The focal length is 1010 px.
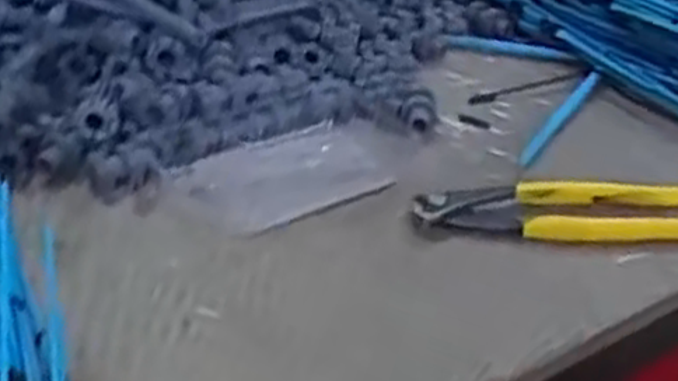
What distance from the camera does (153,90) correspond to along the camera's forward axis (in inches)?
24.12

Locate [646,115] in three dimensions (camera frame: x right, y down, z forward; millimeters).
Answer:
(210, -51, 671)

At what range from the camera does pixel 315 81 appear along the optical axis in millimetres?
660

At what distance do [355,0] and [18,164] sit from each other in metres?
0.27

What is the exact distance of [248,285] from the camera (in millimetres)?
531

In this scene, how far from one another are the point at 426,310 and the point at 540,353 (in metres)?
0.06

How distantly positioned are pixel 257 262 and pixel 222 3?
0.653 feet

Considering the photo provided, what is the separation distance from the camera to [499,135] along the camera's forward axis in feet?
2.15

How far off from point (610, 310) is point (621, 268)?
0.130 feet

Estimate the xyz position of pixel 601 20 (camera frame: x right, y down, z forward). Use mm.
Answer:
(193, -125, 723)

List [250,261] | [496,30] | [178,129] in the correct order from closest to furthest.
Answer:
[250,261]
[178,129]
[496,30]

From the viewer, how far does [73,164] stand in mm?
602

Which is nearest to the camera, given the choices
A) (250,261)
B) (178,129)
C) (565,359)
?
(565,359)

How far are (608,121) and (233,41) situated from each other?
0.25 meters

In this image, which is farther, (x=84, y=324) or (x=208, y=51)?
(x=208, y=51)

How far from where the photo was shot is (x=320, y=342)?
499 millimetres

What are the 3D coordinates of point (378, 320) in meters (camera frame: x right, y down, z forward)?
(0.020, 0.065, 0.508)

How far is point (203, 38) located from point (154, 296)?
0.18m

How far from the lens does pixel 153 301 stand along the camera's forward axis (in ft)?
1.72

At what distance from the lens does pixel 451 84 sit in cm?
71.8

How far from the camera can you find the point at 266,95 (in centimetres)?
63.0

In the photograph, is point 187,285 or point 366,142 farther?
point 366,142

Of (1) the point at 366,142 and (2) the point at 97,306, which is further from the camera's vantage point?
(1) the point at 366,142
